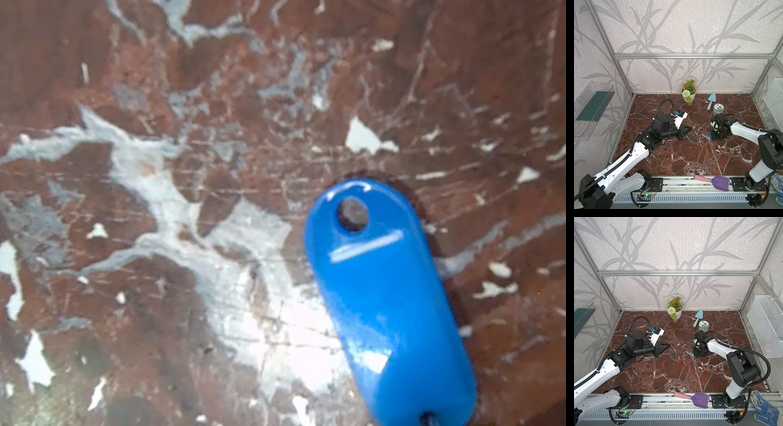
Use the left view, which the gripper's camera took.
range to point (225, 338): 12.1 centimeters
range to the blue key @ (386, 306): 9.9 centimeters
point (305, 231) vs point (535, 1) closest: point (535, 1)
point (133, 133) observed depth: 11.8 centimeters
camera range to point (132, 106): 11.6 centimeters
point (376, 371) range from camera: 10.2 centimeters
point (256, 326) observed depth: 11.7 centimeters
